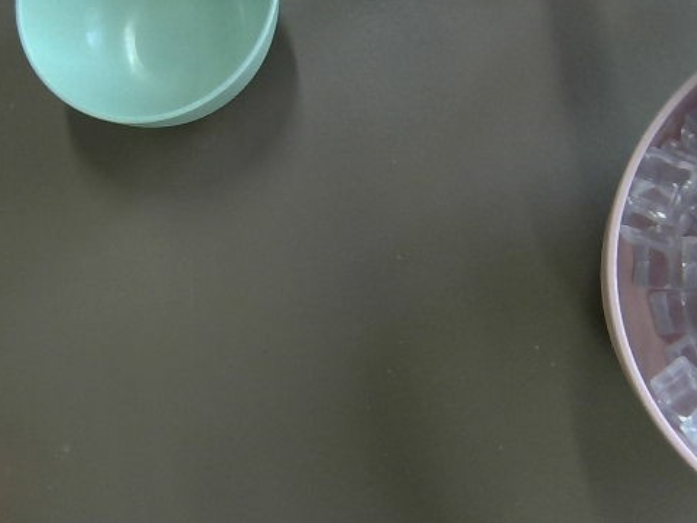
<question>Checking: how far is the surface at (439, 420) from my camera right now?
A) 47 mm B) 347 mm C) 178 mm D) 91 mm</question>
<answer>B</answer>
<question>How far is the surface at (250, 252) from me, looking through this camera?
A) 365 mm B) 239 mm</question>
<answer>A</answer>
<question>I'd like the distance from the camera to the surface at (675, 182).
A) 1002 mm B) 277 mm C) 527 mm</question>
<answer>B</answer>
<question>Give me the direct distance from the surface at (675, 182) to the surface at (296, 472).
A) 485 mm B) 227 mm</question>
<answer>B</answer>
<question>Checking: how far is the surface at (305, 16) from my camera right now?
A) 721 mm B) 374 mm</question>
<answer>B</answer>
